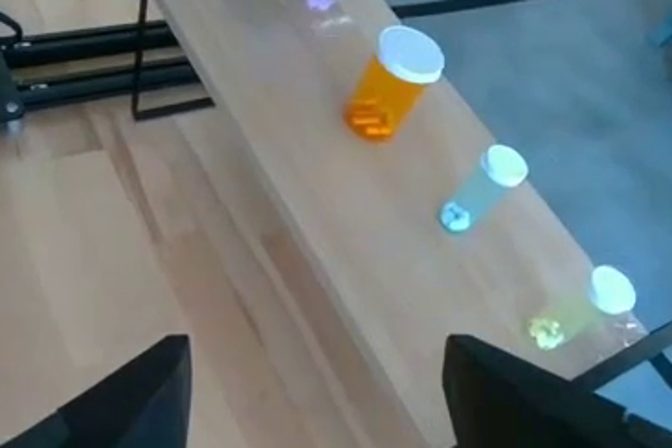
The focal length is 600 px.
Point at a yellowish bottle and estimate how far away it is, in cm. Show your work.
Position in the image: (573, 313)
Endpoints: (530, 330), (630, 281)
Size in the image = √((630 − 530)² + (330 − 281)²) = 111 px
Real size ≈ 6.5 cm
Distance from the camera = focal length × real size / size in the image = 600 × 6.5 / 111 = 35.1 cm
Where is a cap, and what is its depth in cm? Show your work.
Position in the image: (507, 171)
Endpoints: (485, 153), (524, 179)
Size in the image = √((524 − 485)² + (179 − 153)²) = 47 px
Real size ≈ 2.8 cm
Distance from the camera = focal length × real size / size in the image = 600 × 2.8 / 47 = 35.7 cm
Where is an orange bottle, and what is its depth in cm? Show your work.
Position in the image: (406, 67)
Endpoints: (369, 141), (421, 33)
Size in the image = √((421 − 369)² + (141 − 33)²) = 120 px
Real size ≈ 7.7 cm
Distance from the camera = focal length × real size / size in the image = 600 × 7.7 / 120 = 38.5 cm
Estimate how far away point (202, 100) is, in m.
0.604
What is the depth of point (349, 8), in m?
0.501
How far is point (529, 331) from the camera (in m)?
0.371
